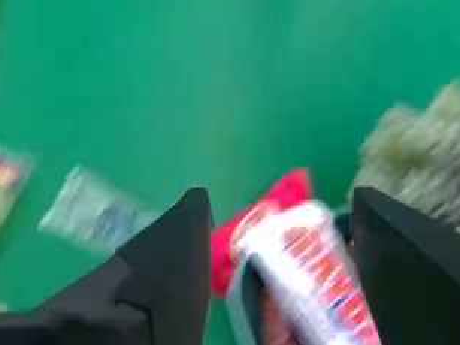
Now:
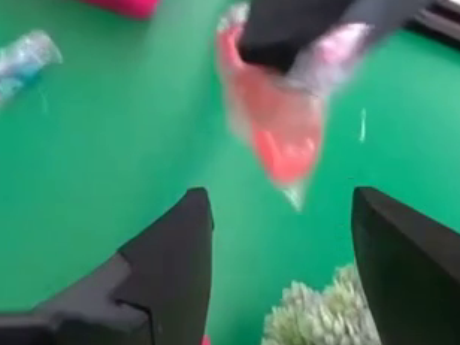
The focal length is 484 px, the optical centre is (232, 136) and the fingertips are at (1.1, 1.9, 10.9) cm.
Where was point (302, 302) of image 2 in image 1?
[404, 122]
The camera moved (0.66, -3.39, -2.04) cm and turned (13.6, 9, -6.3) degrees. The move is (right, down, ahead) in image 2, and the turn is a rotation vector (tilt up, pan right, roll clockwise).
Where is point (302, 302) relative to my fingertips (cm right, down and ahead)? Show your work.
Same point in image 1: (404, 122)
Lens distortion: small
Corrected for the turn = (404, 122) rotated by (-13.6, -9, 6.3) degrees = (319, 251)
Shift in y = 251 - 302 = -51 px
Pixels from centre = 251 - 136 = 115 px
Depth = (focal length * move down - pixels from centre * move ahead) / shift = (484 * (-3.39) - 115 * (-2.04)) / (-51) = (-1640.76 - (-234.6)) / (-51) = -1406.16 / (-51) = 27.6 cm
Right of the camera = (x - centre x) * depth / focal length = (302 - 232) * 27.6 / 484 = 4.0 cm
Down from the camera = (y - centre y) * depth / focal length = (302 - 136) * 27.6 / 484 = 9.5 cm
Offset = (right, down, depth) - fingertips = (4.0, 9.5, 27.6) - (1.1, 1.9, 10.9) = (2.9, 7.6, 16.7) cm
Between the fingers? no
